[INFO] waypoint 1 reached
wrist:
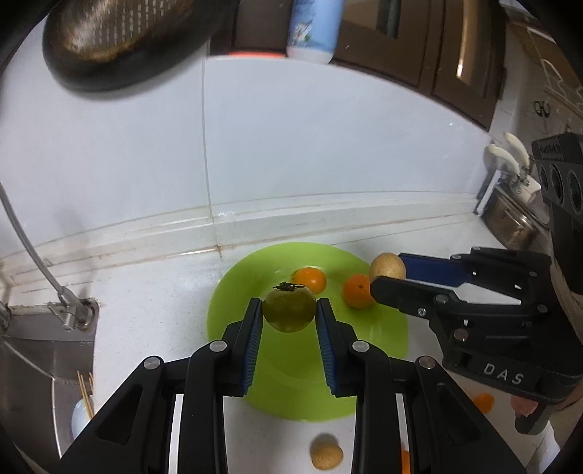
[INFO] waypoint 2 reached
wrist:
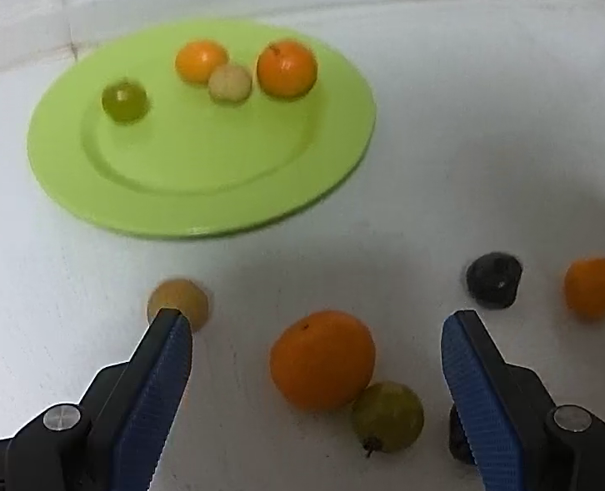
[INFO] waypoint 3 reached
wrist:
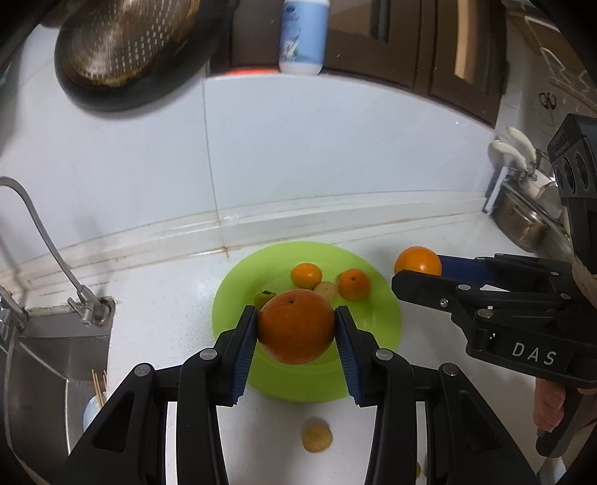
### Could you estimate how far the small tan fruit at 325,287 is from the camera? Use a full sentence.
Measured from the camera, the small tan fruit at 325,287 is 264 millimetres away.

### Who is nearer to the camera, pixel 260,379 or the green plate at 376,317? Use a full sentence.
The nearer to the camera, of pixel 260,379 and the green plate at 376,317, is pixel 260,379.

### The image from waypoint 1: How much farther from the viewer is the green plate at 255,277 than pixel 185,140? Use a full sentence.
The depth gap between pixel 185,140 and the farther green plate at 255,277 is 56 millimetres.

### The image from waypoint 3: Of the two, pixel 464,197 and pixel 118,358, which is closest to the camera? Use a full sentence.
The nearer to the camera, of pixel 464,197 and pixel 118,358, is pixel 118,358.

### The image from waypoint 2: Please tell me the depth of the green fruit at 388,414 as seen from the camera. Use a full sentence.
The distance between the camera and the green fruit at 388,414 comes out to 181 millimetres.

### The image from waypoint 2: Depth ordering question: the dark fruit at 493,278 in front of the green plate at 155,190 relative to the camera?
Yep

